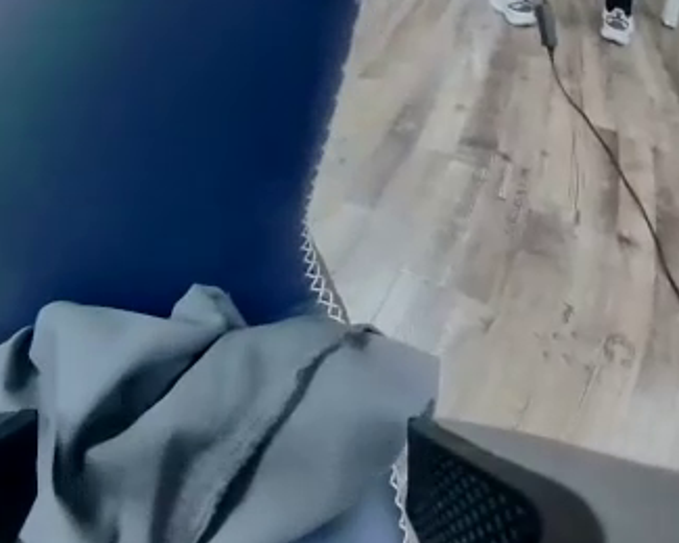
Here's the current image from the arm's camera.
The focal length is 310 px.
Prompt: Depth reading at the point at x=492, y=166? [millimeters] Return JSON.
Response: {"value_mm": 748}

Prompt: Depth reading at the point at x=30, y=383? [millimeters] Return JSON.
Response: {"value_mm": 115}

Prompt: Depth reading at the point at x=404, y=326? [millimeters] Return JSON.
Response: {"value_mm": 624}

